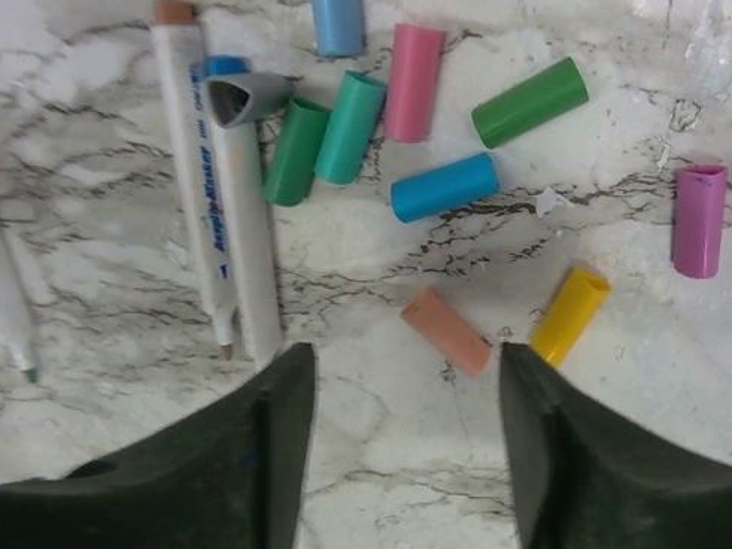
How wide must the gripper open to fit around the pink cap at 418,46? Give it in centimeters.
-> 1.2 cm.
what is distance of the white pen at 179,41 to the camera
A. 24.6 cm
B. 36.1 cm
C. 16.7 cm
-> C
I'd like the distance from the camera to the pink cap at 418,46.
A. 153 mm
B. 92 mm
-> A
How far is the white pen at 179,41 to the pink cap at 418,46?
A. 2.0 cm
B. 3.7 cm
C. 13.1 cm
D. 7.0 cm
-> D
